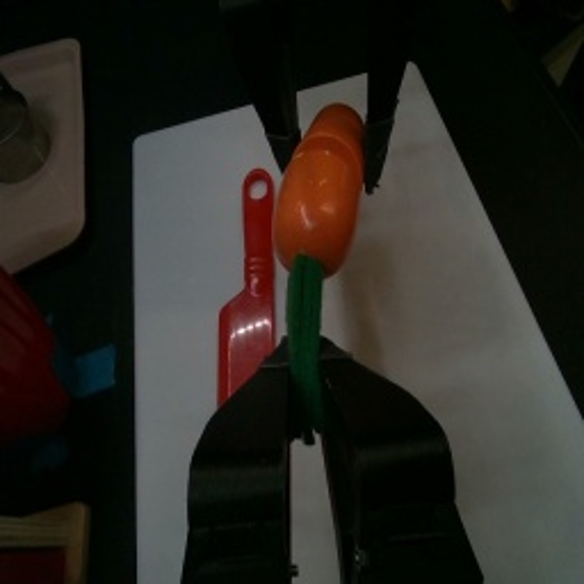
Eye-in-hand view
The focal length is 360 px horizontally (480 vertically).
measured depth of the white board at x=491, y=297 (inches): 10.1
